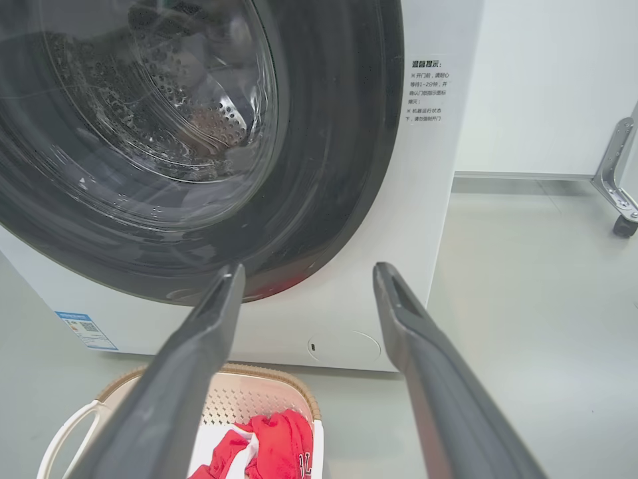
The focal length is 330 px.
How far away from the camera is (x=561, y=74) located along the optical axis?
0.788 metres

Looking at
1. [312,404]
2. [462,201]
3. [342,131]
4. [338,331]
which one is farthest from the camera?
[462,201]

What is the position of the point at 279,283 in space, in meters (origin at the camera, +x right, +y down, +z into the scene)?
(-0.048, 0.054, 0.397)

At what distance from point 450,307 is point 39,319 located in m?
0.964

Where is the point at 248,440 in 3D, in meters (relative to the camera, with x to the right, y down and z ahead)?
(-0.098, 0.276, 0.428)

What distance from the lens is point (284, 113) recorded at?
29.6cm

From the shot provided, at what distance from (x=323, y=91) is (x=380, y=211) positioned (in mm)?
135

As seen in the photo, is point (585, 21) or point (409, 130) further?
point (585, 21)

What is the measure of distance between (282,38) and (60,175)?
0.312m

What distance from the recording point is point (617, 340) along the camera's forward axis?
58.6 cm

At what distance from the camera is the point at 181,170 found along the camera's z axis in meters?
0.390

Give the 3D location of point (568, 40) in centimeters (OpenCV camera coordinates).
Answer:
(56.2, -44.9, 74.5)

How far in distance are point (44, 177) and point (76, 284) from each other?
0.181 m

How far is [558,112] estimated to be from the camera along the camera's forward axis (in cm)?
83.9

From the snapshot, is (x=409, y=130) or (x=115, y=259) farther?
(x=115, y=259)

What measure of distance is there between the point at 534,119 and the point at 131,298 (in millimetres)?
1001

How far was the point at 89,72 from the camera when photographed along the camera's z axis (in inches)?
13.48

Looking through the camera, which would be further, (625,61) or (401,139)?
(625,61)

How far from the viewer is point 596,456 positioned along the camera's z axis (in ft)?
1.421

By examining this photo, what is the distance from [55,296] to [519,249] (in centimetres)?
98.7

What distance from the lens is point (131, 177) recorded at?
0.399m

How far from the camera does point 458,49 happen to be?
0.263m

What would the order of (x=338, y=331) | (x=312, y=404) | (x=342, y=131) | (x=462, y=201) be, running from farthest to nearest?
(x=462, y=201)
(x=338, y=331)
(x=312, y=404)
(x=342, y=131)
